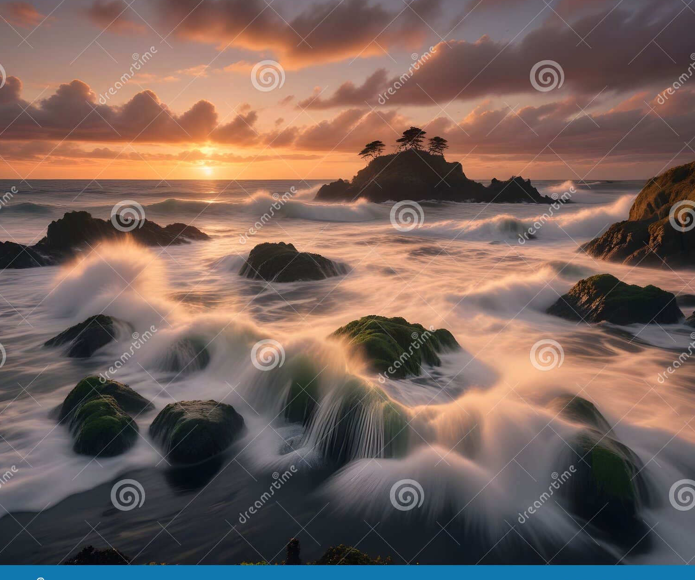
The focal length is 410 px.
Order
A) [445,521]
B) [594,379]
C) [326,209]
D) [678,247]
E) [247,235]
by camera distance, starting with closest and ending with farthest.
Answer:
1. [445,521]
2. [594,379]
3. [678,247]
4. [247,235]
5. [326,209]

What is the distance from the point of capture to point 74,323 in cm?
1449

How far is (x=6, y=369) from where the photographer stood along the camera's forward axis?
10920 millimetres

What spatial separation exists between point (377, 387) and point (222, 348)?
16.7 feet

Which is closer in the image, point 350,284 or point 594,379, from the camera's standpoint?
point 594,379

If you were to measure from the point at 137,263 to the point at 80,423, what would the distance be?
39.3 feet

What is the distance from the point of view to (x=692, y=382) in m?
10.3

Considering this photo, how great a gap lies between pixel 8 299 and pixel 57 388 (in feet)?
35.9

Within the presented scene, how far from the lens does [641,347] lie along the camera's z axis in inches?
482

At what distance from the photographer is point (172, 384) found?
9966mm

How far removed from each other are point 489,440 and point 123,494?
6038 mm

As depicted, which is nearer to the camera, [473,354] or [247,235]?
[473,354]

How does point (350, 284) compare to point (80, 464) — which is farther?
point (350, 284)

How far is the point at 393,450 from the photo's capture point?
6.88 m

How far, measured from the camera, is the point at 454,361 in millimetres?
10808

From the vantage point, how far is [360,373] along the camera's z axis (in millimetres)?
8662

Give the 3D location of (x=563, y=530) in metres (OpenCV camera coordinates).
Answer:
(3.04, 3.39, 5.85)

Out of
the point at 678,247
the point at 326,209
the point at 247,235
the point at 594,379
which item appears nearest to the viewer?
the point at 594,379

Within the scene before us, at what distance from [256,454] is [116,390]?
3269mm

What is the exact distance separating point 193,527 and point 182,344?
607cm

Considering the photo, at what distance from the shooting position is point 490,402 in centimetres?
811

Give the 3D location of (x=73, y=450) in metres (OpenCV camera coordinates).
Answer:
(-4.87, 2.86, 7.19)

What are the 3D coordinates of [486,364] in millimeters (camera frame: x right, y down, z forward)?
(3618, 1937, 10819)
